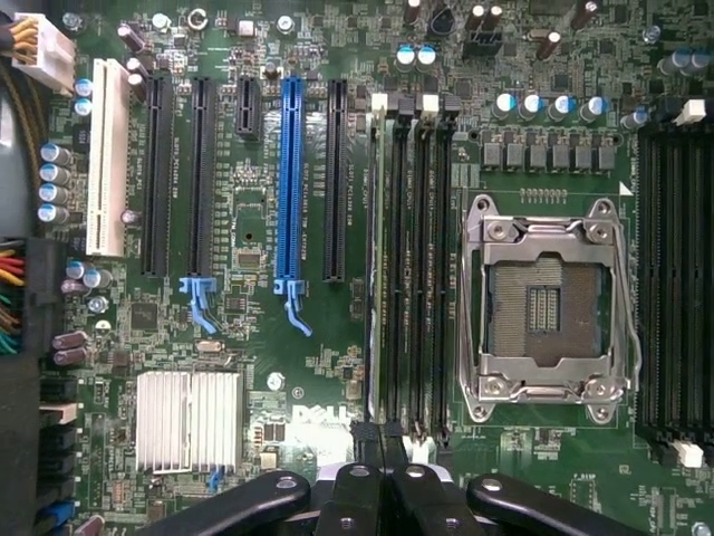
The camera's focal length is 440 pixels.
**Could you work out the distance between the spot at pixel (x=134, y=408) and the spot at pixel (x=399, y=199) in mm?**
156 mm

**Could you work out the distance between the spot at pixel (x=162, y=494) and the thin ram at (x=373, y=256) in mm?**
147 mm

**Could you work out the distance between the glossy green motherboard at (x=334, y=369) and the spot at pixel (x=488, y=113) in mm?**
139 mm

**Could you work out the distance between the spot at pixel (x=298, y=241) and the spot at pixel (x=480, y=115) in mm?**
104 mm

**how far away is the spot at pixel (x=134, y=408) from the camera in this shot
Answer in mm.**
202 mm

